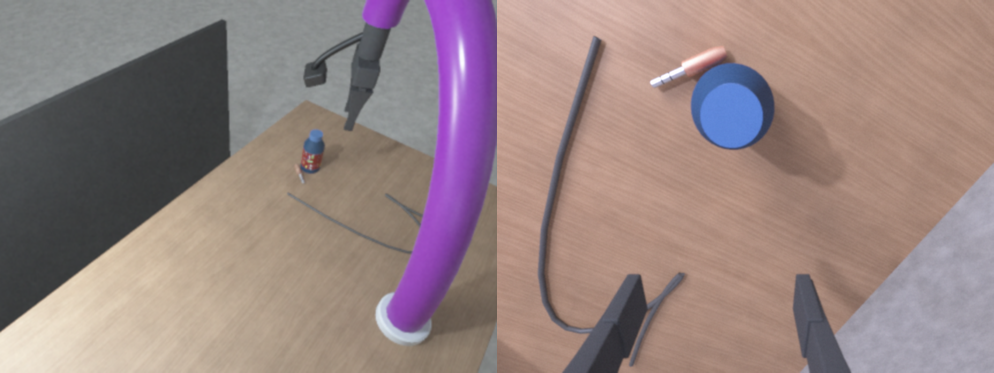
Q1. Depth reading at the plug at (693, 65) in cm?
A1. 20.9 centimeters

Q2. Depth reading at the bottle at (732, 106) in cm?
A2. 13.0 centimeters

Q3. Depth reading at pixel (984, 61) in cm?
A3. 22.4 centimeters

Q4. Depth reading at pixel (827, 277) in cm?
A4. 30.5 centimeters

